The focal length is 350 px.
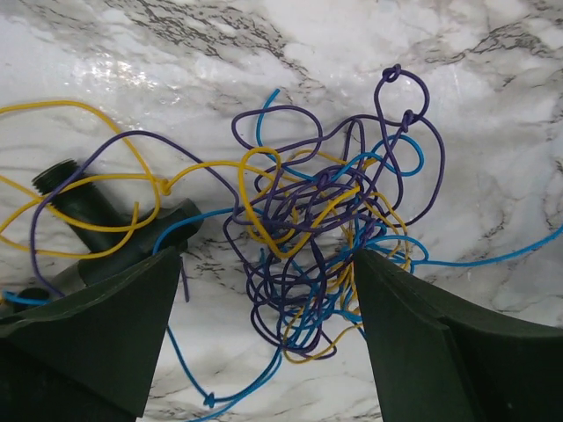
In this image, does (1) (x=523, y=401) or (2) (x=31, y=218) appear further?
(2) (x=31, y=218)

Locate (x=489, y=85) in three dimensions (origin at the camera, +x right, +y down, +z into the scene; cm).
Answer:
(10.7, -6.8, 17.8)

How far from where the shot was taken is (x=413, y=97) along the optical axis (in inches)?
6.85

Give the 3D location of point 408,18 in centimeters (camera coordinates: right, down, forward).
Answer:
(5.9, -9.4, 16.2)

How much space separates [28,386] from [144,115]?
0.125 m

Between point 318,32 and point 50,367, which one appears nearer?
point 50,367

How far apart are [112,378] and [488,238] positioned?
206mm

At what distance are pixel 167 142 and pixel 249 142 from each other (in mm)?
39

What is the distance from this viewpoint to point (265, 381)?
0.703 feet

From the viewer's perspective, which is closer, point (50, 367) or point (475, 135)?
point (50, 367)

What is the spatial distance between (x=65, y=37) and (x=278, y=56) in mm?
92

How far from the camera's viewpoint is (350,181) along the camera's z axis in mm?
172

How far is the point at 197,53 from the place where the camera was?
155 mm

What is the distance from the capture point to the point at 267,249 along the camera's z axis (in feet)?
0.616

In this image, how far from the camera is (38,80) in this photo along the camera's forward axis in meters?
0.149

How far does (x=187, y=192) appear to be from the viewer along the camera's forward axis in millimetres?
173

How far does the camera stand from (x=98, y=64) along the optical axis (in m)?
0.151
